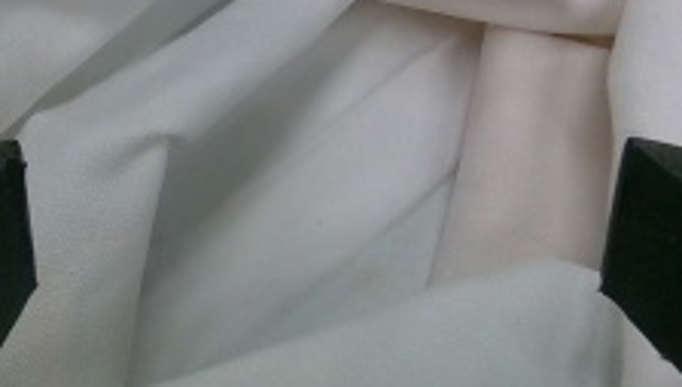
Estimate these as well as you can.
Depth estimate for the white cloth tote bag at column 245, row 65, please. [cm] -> 15.6
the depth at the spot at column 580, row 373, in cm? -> 14.4
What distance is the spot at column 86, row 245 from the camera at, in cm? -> 12.8
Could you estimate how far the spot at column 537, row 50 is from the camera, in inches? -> 8.1
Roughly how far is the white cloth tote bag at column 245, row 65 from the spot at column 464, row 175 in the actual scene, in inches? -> 2.9
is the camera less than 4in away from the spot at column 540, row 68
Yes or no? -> no
